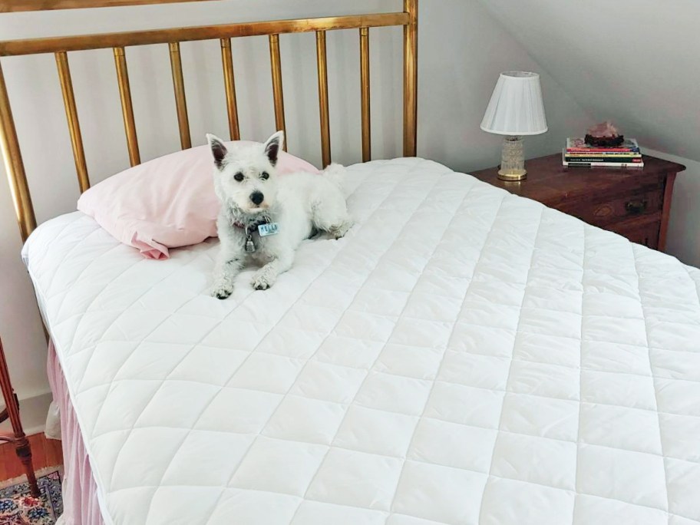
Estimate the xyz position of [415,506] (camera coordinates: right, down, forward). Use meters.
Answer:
(0.09, 0.33, 0.94)

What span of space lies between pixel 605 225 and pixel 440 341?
1577mm

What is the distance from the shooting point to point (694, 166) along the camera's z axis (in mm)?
2924

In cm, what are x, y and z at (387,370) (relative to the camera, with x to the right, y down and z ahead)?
(7, 20, 125)

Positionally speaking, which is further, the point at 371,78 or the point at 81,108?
the point at 371,78

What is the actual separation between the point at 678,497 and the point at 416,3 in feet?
6.50

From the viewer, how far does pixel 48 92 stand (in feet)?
6.87

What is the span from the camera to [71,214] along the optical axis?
6.72 ft

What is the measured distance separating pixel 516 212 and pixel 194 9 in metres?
1.21

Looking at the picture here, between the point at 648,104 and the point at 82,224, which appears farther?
the point at 648,104

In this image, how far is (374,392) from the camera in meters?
1.19

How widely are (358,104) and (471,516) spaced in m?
1.98

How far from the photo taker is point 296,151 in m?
2.59

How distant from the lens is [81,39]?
1.96m

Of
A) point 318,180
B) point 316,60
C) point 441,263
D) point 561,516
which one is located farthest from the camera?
point 316,60

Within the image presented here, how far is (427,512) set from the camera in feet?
3.04

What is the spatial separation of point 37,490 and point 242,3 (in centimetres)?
164

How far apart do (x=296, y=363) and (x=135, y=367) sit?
30 centimetres

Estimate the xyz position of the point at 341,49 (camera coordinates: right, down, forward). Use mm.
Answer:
(-33, -785, 2545)

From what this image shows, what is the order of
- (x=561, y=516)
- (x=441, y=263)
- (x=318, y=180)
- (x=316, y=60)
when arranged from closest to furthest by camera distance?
(x=561, y=516), (x=441, y=263), (x=318, y=180), (x=316, y=60)

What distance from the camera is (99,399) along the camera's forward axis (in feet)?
4.11

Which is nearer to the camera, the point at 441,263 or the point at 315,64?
the point at 441,263

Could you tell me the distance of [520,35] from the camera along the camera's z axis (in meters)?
2.81
